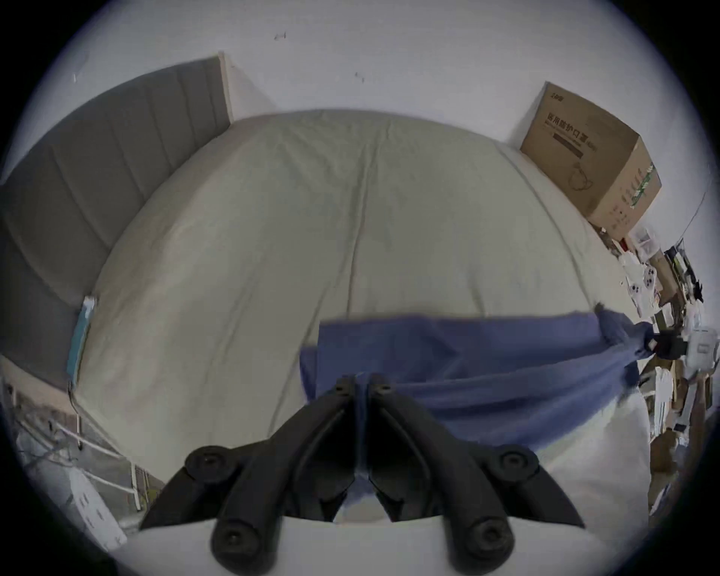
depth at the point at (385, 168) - 16 inches
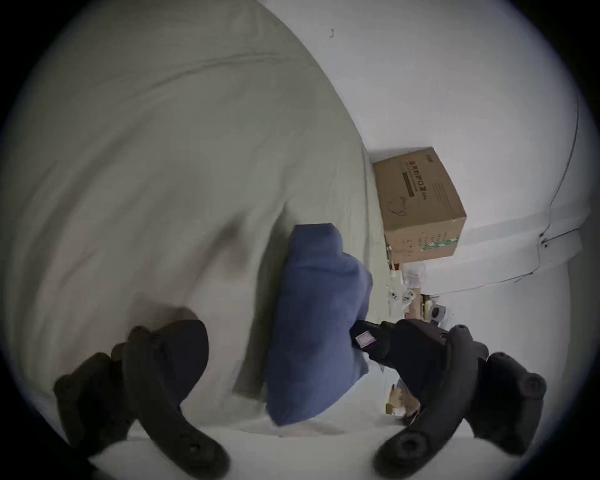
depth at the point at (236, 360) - 4 inches
